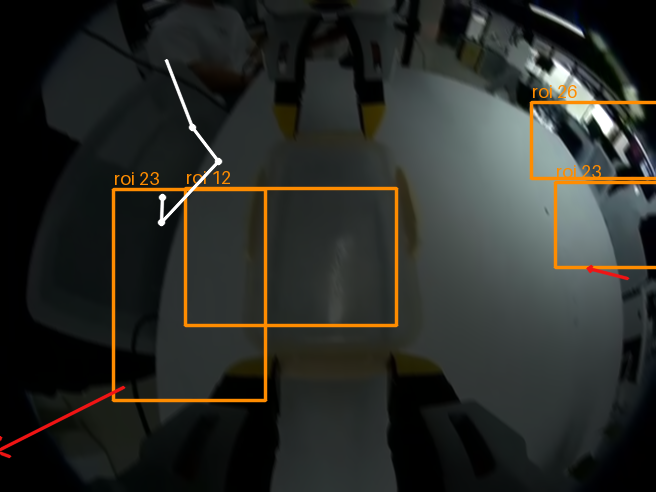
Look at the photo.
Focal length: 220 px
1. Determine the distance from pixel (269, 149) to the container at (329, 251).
0.187 m
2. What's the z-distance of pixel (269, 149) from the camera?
0.267 m
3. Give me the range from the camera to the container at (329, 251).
0.177 m
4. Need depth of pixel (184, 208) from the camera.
0.235 m
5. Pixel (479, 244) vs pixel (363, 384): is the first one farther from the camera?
Yes
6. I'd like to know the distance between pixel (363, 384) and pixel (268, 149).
0.301 m
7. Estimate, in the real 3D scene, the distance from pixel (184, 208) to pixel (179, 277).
0.094 m
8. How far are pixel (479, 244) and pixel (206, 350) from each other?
0.325 m
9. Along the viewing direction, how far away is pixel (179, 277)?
0.202 m
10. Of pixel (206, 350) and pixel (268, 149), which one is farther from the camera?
Pixel (268, 149)
